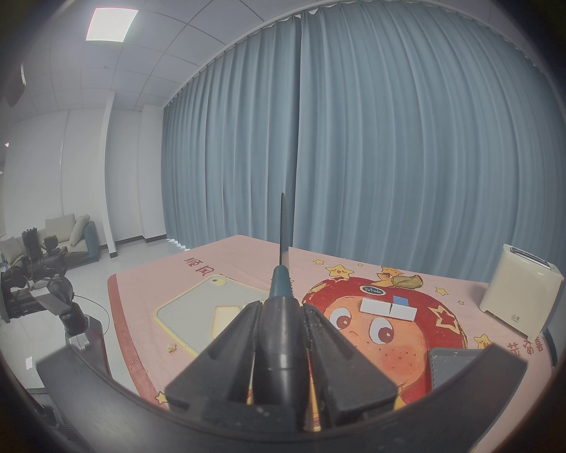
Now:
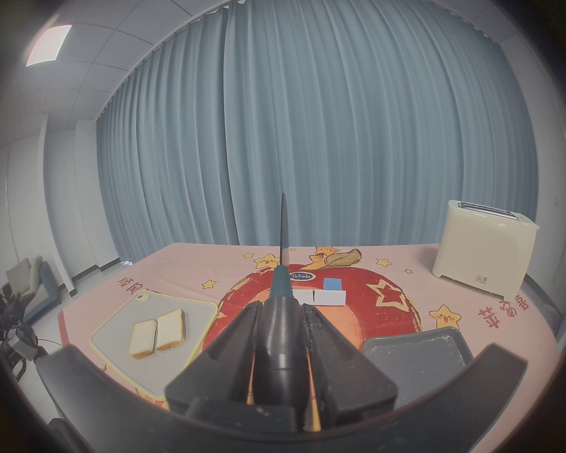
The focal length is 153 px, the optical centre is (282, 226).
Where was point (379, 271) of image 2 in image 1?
[438, 298]
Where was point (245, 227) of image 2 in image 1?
[301, 233]
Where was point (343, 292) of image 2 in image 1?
[414, 310]
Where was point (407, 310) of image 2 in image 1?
[458, 332]
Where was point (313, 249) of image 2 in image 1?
[379, 267]
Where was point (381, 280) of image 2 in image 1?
[440, 306]
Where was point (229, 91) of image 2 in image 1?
[305, 101]
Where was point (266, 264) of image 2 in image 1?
[338, 274]
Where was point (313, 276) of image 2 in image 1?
[383, 292]
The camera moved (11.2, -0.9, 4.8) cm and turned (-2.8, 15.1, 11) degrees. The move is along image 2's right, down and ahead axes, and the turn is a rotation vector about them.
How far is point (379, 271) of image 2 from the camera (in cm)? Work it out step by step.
Match in image 1: (438, 298)
Lens distortion: too large to triangulate
Depth by eye ≈ 31.1 cm
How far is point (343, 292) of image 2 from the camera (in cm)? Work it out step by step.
Match in image 1: (414, 310)
Lens distortion: too large to triangulate
Depth by eye ≈ 23.8 cm
